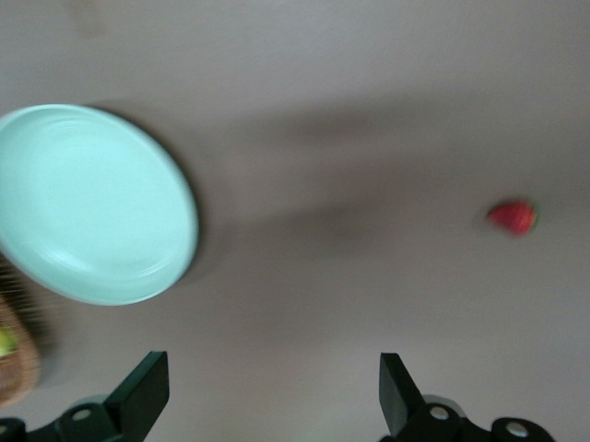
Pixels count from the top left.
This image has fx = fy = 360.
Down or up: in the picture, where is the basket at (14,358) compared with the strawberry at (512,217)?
down
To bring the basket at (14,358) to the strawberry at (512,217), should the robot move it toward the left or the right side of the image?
right
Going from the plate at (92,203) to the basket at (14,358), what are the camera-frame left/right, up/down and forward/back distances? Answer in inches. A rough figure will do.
left: 5 inches, down: 7 inches, forward: 3 inches
